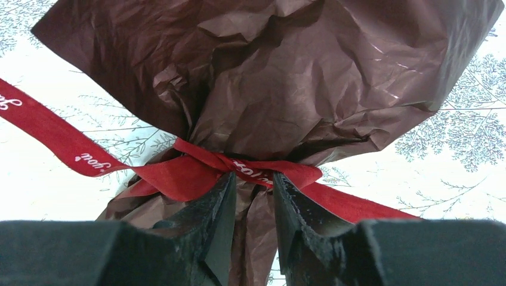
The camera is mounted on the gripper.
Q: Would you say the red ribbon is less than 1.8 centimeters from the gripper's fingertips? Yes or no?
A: no
